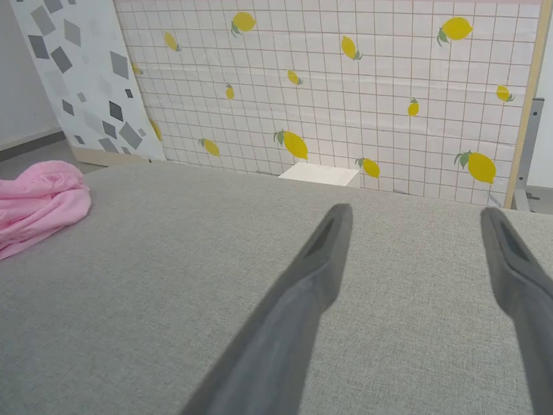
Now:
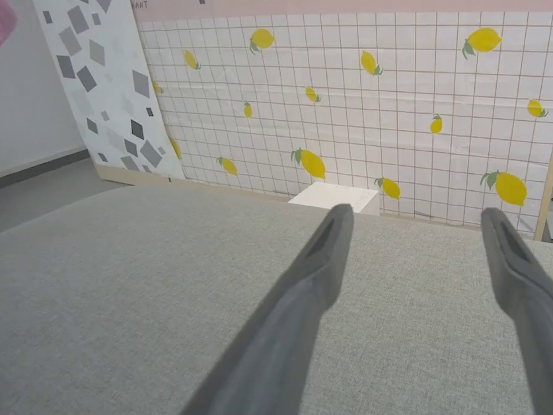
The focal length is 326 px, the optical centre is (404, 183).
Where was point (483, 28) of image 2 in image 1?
[456, 18]
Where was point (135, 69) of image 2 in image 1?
[113, 50]
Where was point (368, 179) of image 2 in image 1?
[349, 159]
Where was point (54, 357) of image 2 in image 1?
[89, 299]
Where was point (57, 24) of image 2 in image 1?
[29, 2]
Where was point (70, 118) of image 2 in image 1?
[43, 100]
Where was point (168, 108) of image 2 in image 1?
[148, 90]
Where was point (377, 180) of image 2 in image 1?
[358, 160]
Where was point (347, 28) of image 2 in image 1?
[327, 13]
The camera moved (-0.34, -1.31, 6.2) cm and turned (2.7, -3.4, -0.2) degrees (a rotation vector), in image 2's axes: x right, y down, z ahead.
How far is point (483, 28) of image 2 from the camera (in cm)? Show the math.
Match in image 1: (456, 18)
Lens distortion: small
Corrected for the turn = (456, 18) rotated by (-2.7, 3.4, 0.2) degrees = (475, 35)
Parallax in x = 475 - 483 = -8 px, too small to triangulate
Estimated depth ≈ 71.2 cm
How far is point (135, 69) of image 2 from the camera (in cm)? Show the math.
Match in image 1: (113, 50)
Lens distortion: too large to triangulate
Estimated depth ≈ 105.2 cm
